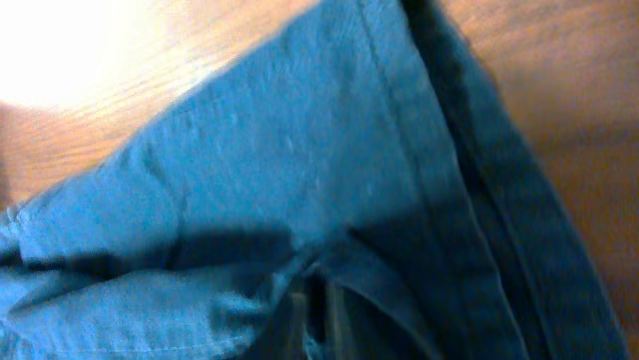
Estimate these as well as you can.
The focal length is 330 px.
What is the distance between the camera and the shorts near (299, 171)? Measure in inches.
roughly 4.4 in
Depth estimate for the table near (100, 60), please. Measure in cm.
roughly 22.1 cm
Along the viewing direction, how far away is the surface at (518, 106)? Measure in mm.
roughly 80 mm
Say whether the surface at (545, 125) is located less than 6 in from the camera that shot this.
yes
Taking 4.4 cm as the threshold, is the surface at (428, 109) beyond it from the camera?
yes
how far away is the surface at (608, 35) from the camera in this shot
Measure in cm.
roughly 7.1 cm
